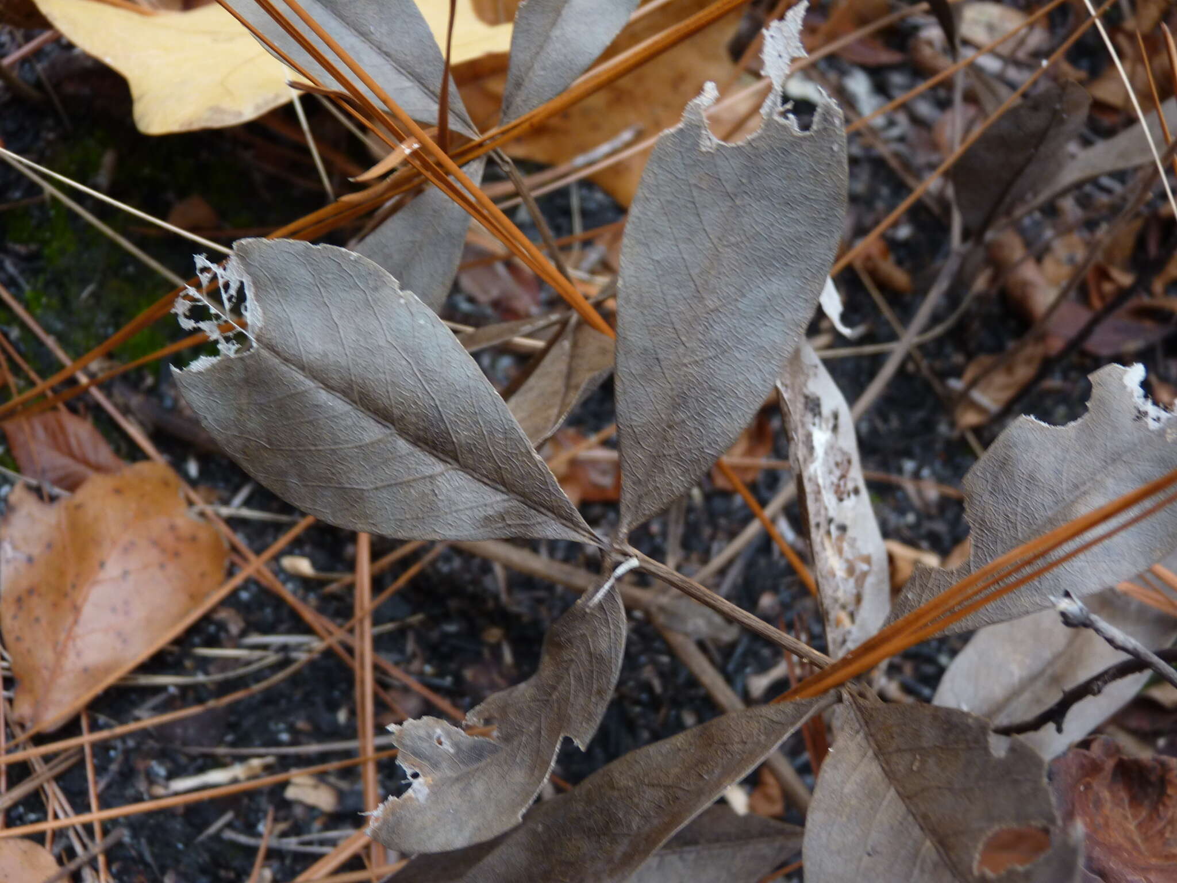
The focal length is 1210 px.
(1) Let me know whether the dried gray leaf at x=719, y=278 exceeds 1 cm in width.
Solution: Yes.
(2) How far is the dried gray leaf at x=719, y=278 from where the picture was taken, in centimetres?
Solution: Approximately 13.9 cm.
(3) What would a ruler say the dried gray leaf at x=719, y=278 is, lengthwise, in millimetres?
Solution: Approximately 63 mm.
